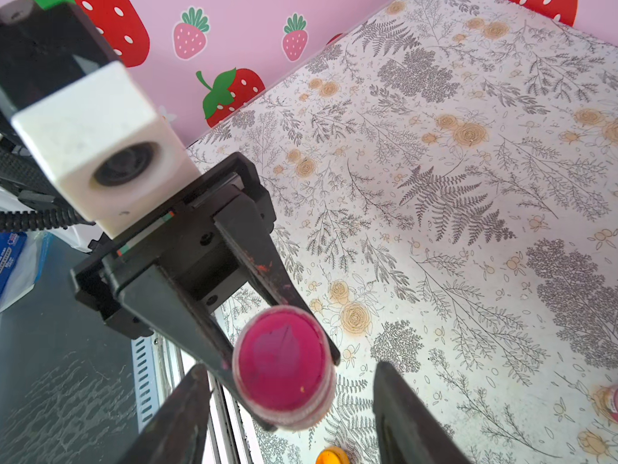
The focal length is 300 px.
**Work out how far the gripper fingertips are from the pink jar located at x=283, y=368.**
Looks like 0.6 centimeters.

